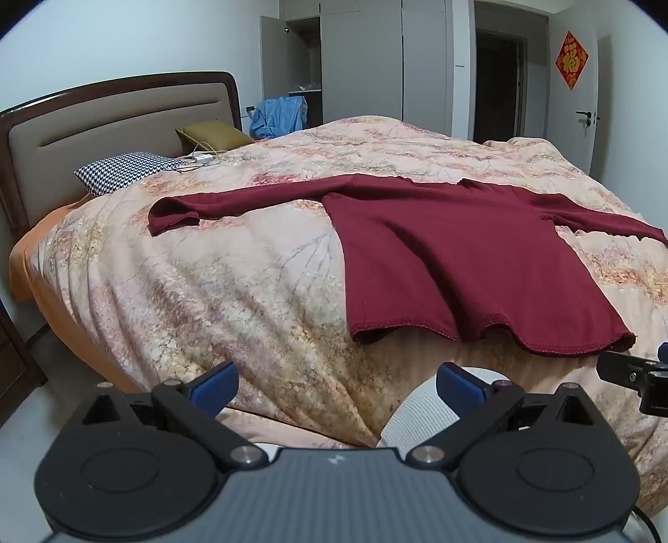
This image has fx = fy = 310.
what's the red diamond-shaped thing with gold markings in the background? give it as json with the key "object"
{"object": "door decoration"}
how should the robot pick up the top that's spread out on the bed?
pinch the fabric gently and lift slowly
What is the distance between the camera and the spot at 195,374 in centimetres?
30 cm
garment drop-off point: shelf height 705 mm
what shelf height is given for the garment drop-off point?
705 mm
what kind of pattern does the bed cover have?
a mottled, floral-looking print
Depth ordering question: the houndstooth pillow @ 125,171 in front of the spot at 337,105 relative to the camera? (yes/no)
Yes
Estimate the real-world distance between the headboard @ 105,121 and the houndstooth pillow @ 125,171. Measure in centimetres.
52 cm
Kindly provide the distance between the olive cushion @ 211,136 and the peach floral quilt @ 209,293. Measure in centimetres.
166 cm
